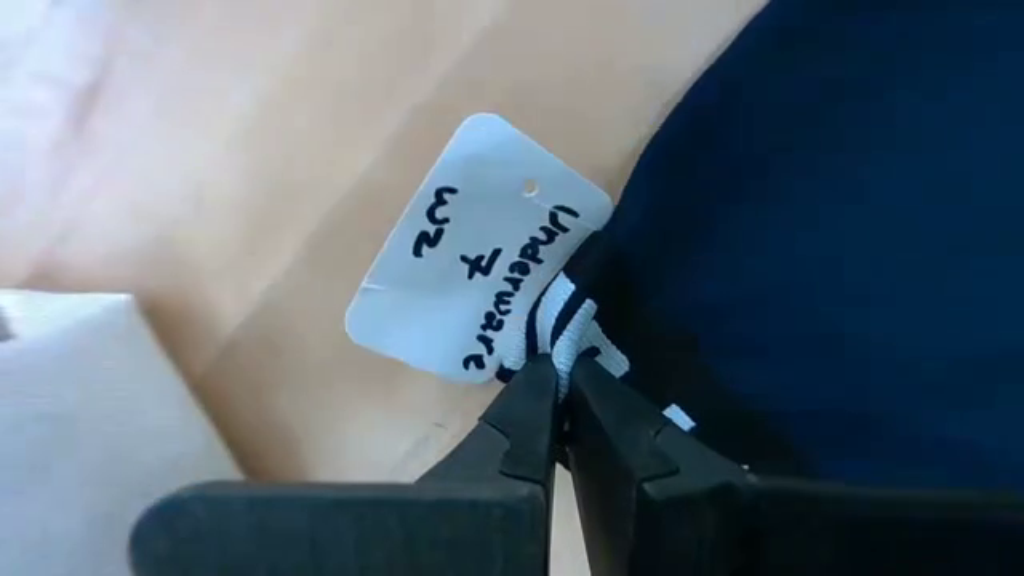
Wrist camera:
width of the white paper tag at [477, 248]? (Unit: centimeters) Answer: 3.4
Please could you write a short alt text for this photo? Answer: A gripper holds the striped edge of a navy fabric item beside a handwritten white tag.
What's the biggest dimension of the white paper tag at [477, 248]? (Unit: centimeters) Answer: 5.4
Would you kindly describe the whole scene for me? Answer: A dark gripper is pinching a striped band at the edge of a dark navy piece of fabric, next to a white tag with handwriting on it. They are over a light tan surface, and a pale object with a straight-edged corner sits at the lower left.
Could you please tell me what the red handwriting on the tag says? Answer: The handwriting is actually black, not red, and it reads "Underware", "7" and what looks like "WZ".
